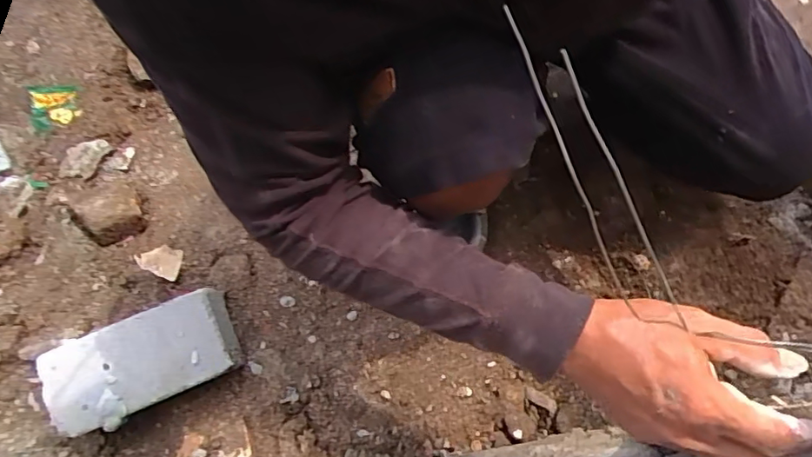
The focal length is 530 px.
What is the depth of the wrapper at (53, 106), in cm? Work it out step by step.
Opposite edges: (30, 111), (81, 111)
Actual span ~ 7.7 cm
Span in the image = 81 - 30 = 51 px
Distance = focal length * actual span / span in the image = 530 * 7.7 / 51 = 80.0 cm
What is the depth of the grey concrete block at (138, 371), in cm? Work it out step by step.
Opposite edges: (43, 403), (233, 327)
Actual span ~ 23.4 cm
Span in the image = sqrt((233 - 43)**2 + (403 - 327)**2) = 205 px
Distance = focal length * actual span / span in the image = 530 * 23.4 / 205 = 60.5 cm
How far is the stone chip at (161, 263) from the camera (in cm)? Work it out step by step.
Opposite edges: (134, 255), (180, 271)
Actual span ~ 6.4 cm
Span in the image = sqrt((180 - 134)**2 + (271 - 255)**2) = 49 px
Distance = focal length * actual span / span in the image = 530 * 6.4 / 49 = 69.2 cm
